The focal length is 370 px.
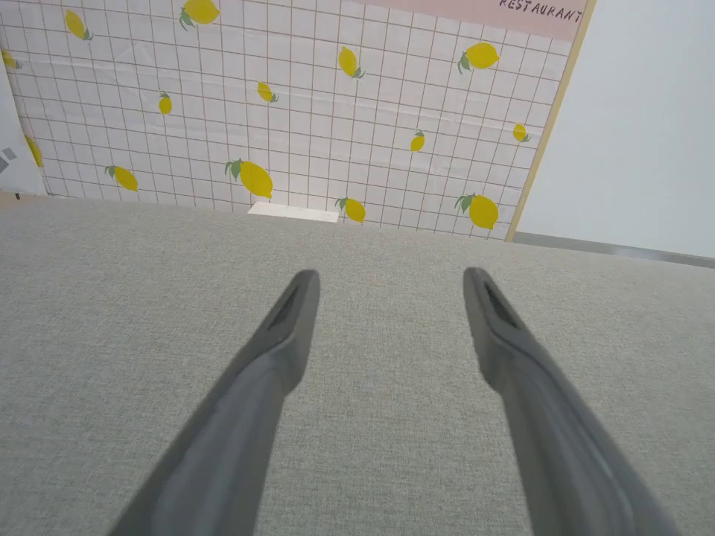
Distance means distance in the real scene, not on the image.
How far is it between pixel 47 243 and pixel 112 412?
0.226m

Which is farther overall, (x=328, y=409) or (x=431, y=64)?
(x=431, y=64)

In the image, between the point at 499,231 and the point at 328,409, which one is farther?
the point at 499,231

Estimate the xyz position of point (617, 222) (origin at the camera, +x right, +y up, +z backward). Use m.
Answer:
(0.815, 0.144, -1.081)

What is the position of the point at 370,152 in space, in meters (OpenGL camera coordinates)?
(0.031, 0.280, -0.866)

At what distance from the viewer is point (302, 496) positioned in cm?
18.0

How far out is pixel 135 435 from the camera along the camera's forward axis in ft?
0.650

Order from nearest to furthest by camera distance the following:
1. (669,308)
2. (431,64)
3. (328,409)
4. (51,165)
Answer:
(328,409) → (669,308) → (431,64) → (51,165)

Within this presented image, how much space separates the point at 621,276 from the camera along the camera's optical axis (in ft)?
1.322

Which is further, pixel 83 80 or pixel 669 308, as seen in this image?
pixel 83 80

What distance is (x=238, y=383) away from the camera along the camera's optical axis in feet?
0.241

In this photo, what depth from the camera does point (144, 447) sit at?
19.3 centimetres

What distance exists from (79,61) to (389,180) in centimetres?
74.9

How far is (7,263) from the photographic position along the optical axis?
12.24 inches

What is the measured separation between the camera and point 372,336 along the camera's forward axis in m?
0.269

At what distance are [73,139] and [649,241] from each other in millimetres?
1686

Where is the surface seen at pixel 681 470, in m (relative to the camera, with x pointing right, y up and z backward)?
(0.195, -0.123, -0.203)

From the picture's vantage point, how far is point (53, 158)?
93.9cm

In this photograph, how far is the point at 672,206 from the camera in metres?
1.037

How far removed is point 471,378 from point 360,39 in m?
0.745

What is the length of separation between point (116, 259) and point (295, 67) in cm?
62.6

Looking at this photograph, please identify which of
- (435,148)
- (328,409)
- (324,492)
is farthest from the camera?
(435,148)

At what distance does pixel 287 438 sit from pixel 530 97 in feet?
2.803
